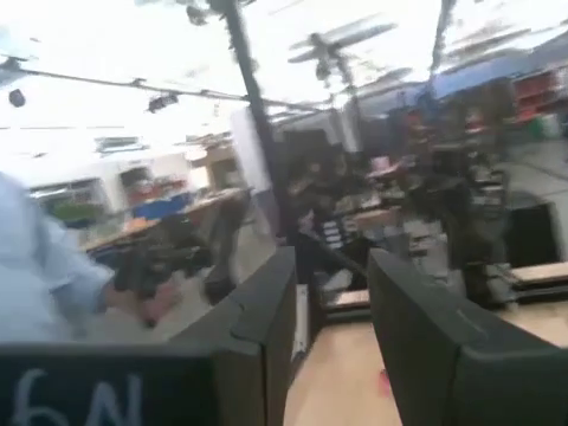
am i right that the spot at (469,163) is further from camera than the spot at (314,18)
No
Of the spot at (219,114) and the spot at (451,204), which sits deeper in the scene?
The spot at (219,114)
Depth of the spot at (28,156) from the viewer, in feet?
12.8ft
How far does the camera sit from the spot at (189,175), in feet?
14.5ft
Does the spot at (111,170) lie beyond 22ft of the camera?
No
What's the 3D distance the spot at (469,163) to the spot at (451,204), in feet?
0.2ft
